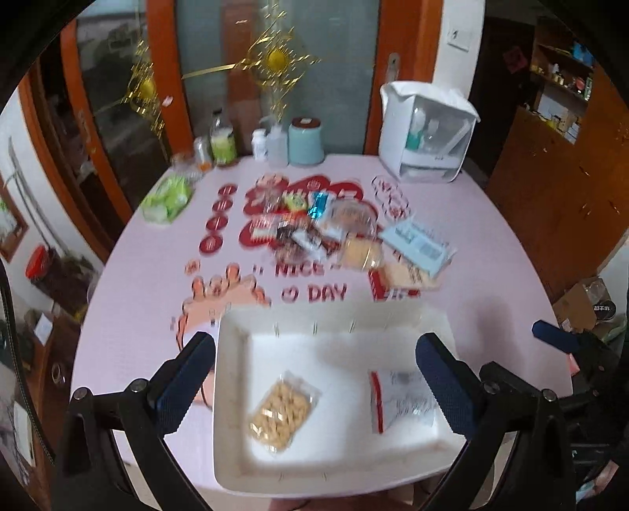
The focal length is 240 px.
Weighing the spot at (267,190) against the spot at (485,103) for camera distance, the nearer is the spot at (267,190).
Seen from the camera, the spot at (485,248) lies further off than the spot at (273,454) by about 24.7 cm.
The 3D distance between the spot at (400,153) and the spot at (485,103) comes to 289.1 cm.
The segment joining the spot at (485,248) and the spot at (162,392) has a length of 66.9 cm.
